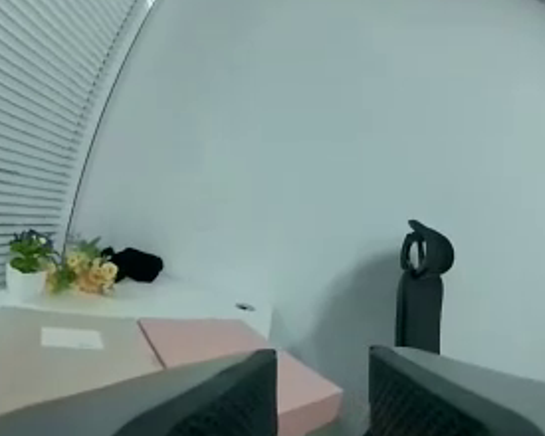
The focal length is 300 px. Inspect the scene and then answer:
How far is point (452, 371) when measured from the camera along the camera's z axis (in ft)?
0.261

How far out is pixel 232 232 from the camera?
1.077 metres

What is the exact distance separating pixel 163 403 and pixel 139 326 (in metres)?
0.527

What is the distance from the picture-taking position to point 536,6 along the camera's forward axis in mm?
1061

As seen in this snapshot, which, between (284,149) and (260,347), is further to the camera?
(284,149)

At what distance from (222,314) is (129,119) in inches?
27.06

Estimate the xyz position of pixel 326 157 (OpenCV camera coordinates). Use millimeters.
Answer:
(193, -224, 1072)

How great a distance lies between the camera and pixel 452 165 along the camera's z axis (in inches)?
41.56

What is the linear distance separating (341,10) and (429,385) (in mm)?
1400

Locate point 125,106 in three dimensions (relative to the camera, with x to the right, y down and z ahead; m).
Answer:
(-0.468, -0.341, 0.885)

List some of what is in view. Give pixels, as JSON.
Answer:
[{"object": "beige box", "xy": [64, 351]}]

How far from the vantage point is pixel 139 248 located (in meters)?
1.085

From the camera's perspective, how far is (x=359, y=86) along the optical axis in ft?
3.529

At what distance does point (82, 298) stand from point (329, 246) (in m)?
0.776

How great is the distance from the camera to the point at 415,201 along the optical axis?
1059mm

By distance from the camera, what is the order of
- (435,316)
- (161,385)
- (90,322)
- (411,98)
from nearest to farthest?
(161,385)
(90,322)
(435,316)
(411,98)

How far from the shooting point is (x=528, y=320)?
101.9 centimetres

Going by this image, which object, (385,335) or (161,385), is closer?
(161,385)
